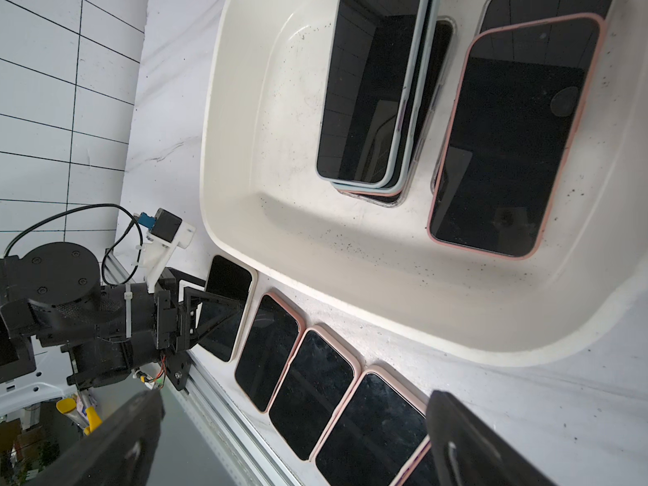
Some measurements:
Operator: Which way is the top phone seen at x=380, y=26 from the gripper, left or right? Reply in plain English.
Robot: To reach the top phone seen at x=380, y=26, the hand has to go right.
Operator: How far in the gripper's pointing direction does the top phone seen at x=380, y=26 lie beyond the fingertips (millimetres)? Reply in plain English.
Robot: Only counting the approach direction, the top phone seen at x=380, y=26 is forward of the fingertip plane by 212mm.
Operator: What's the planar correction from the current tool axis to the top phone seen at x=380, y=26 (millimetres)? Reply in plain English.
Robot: The alignment correction needed for the top phone seen at x=380, y=26 in gripper coordinates is 67mm right and 137mm up.
